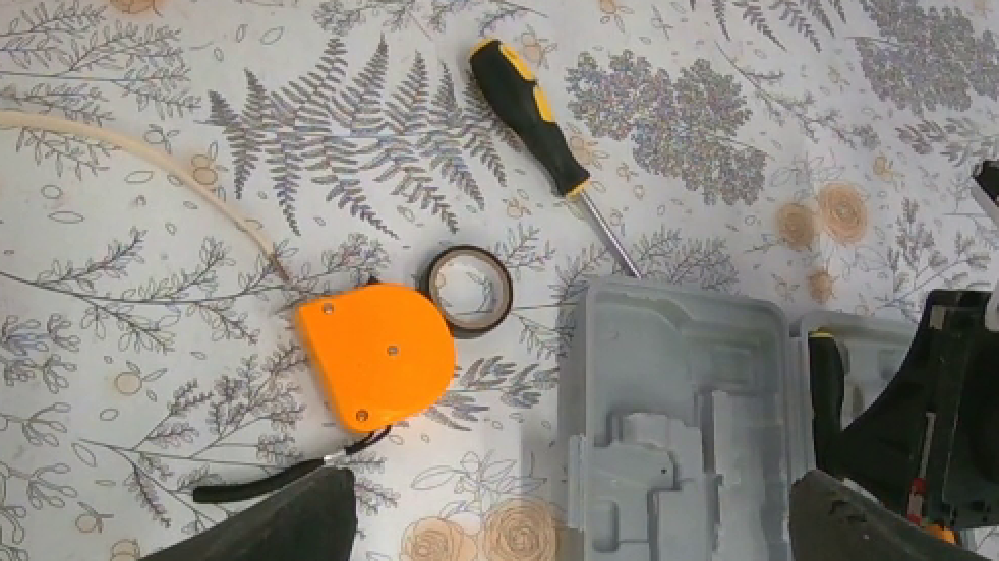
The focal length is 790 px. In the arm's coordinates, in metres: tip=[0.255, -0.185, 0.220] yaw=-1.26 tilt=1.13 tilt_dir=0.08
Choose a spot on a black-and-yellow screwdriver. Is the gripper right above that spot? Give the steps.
Black-and-yellow screwdriver: at (509, 84)
Spot straight below the gripper: (356, 523)
Offset right in the image ≈ 0.055 m
Offset up in the image ≈ 0.207 m
Image right, in the arm's axes = (cos(yaw), sin(yaw)) = (cos(-1.26), sin(-1.26)) = (0.306, -0.952)
Image up, in the arm's axes = (-sin(yaw), cos(yaw)) = (0.952, 0.306)
Move = offset right · image right + offset up · image up = 0.055 · (0.306, -0.952) + 0.207 · (0.952, 0.306) = (0.214, 0.011) m
Target = tip + move = (0.255, -0.185) + (0.214, 0.011) = (0.469, -0.174) m
Length of the move = √(0.214² + 0.011²) = 0.214 m
Lined up (within 0.02 m)? 0.214 ≥ 0.02, so no
